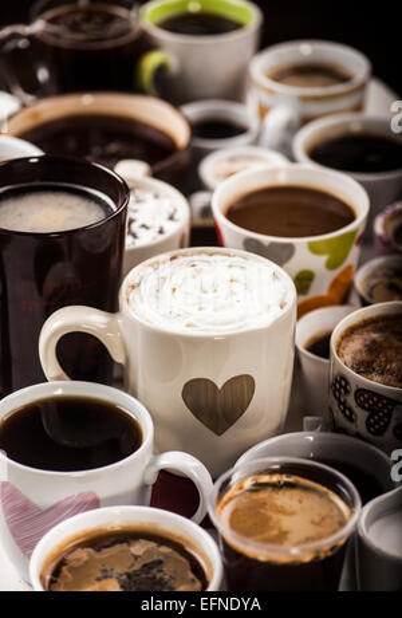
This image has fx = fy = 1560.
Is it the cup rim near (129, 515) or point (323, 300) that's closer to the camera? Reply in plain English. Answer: Of the cup rim near (129, 515) and point (323, 300), nearest the camera position is the cup rim near (129, 515).
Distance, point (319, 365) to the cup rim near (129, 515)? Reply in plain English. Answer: Taking depth into account, point (319, 365) and the cup rim near (129, 515) are 16.4cm apart.
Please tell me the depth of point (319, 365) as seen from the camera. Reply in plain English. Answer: The image puts point (319, 365) at a depth of 81.3cm.
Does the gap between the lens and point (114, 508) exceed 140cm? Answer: No.
